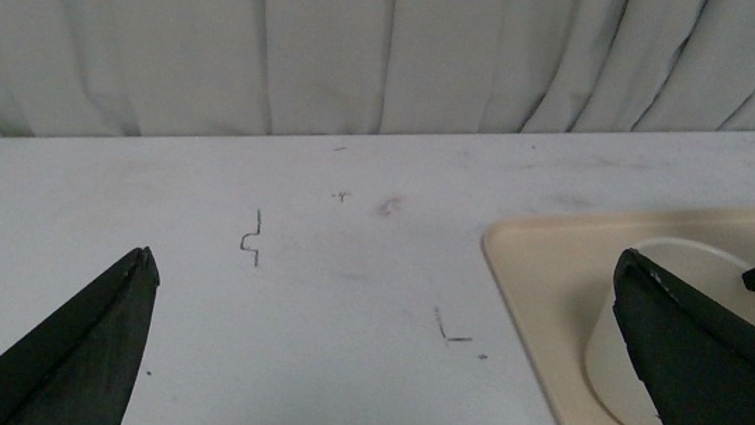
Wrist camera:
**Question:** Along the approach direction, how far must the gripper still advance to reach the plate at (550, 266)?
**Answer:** I'd say 26 cm.

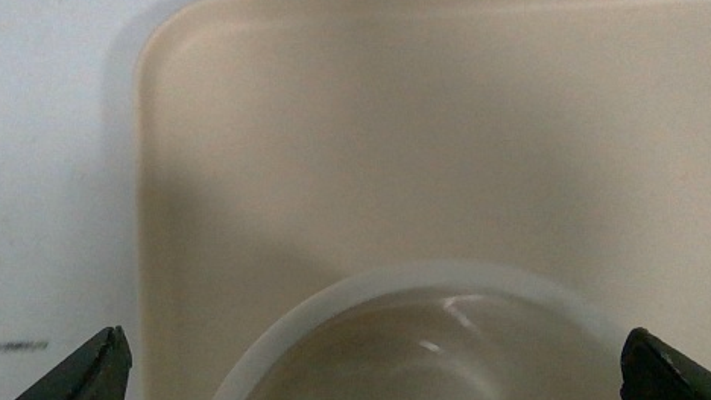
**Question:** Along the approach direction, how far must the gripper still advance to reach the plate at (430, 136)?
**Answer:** I'd say 11 cm.

